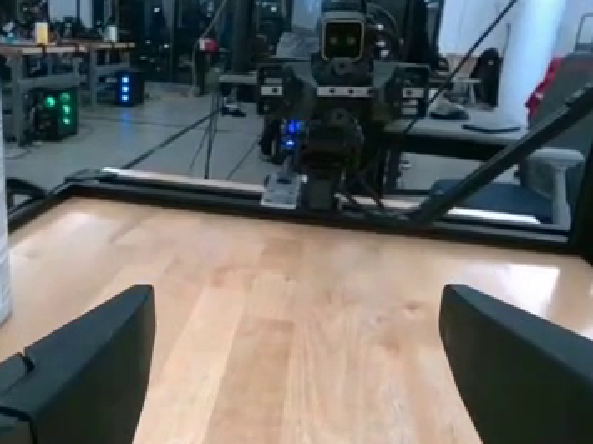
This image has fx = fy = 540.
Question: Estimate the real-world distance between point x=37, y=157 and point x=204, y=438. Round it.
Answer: 408 centimetres

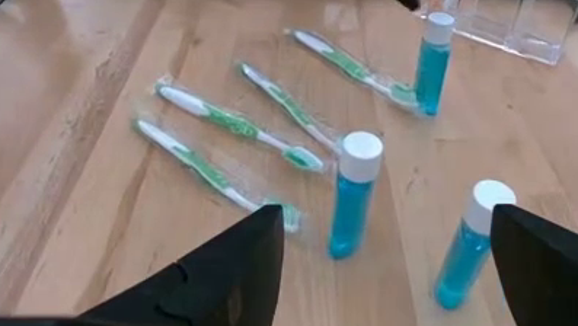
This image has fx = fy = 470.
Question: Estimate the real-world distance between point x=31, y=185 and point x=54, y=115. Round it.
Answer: 8 centimetres

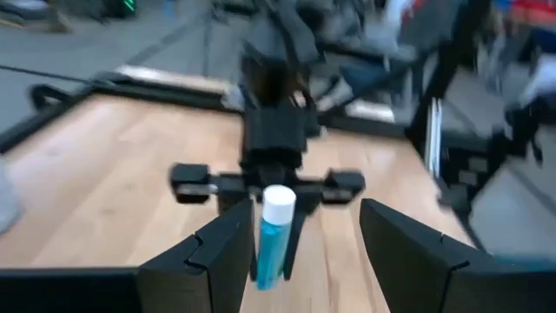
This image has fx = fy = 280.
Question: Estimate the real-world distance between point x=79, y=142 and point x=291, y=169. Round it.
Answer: 41 centimetres

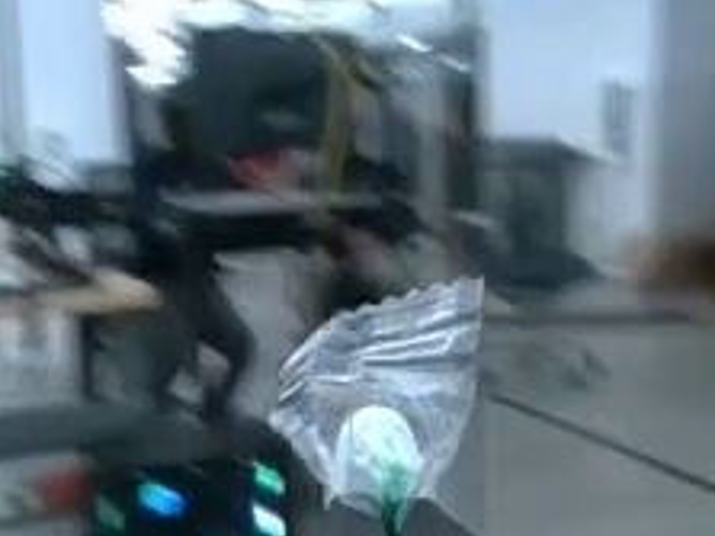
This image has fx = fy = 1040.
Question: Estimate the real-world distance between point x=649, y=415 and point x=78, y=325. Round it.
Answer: 246 centimetres

